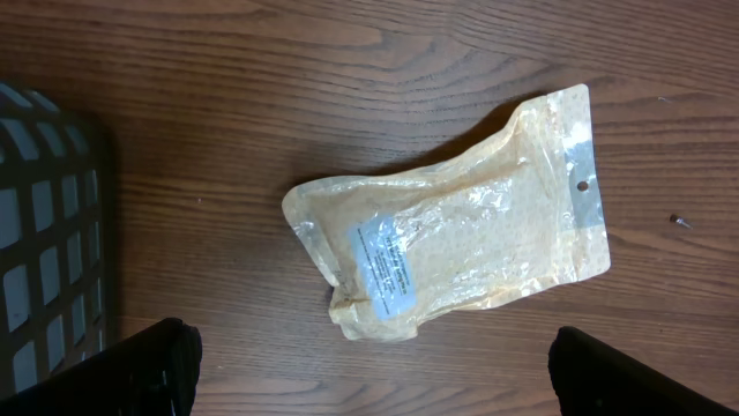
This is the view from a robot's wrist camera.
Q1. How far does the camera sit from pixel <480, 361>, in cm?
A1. Approx. 33.5 cm

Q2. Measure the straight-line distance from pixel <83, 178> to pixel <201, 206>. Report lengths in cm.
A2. Approx. 7.5 cm

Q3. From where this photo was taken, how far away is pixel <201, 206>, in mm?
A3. Approx. 275 mm

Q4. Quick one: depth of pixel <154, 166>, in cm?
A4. Approx. 26.5 cm

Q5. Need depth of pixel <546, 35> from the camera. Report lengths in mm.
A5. Approx. 277 mm

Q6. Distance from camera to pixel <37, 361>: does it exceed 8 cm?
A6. Yes

